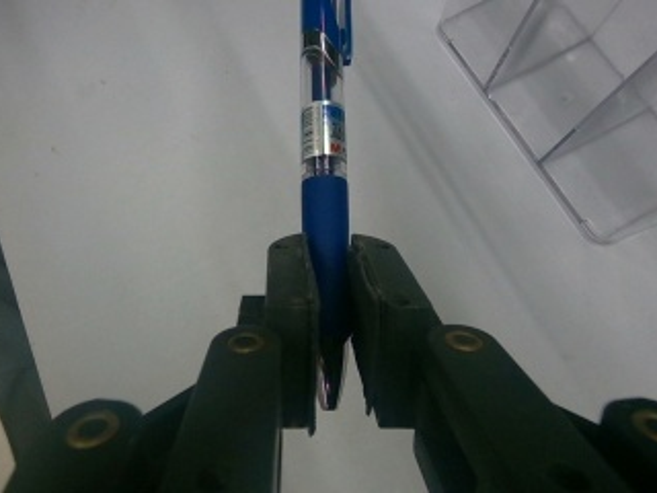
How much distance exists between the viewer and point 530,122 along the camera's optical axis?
207 mm

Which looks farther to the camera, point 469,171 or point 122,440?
point 469,171

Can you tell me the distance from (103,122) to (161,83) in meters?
0.034

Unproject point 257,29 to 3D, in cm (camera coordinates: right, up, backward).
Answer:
(-3.6, 10.9, -22.1)

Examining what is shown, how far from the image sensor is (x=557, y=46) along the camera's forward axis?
0.707 feet

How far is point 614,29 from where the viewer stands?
0.712 feet

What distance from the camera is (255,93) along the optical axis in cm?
21.3

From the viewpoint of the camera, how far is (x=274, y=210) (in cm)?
19.9

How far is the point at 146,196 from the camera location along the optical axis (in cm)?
20.1

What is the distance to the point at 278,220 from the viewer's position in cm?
19.8

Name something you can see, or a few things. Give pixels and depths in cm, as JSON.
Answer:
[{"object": "slim blue pen", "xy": [325, 155], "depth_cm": 9.4}]

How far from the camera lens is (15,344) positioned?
0.223m

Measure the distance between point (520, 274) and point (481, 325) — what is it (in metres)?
0.027

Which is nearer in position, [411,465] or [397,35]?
[411,465]

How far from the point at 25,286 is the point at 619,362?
251 millimetres

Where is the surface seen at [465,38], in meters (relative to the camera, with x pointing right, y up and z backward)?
(0.064, 0.099, -0.217)

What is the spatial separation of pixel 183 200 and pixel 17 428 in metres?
0.147

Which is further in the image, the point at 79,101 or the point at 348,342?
the point at 79,101
